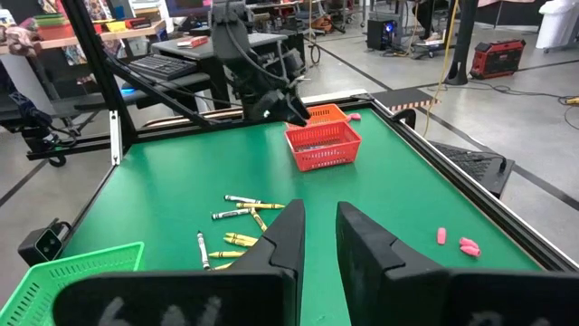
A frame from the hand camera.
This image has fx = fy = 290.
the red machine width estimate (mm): 507
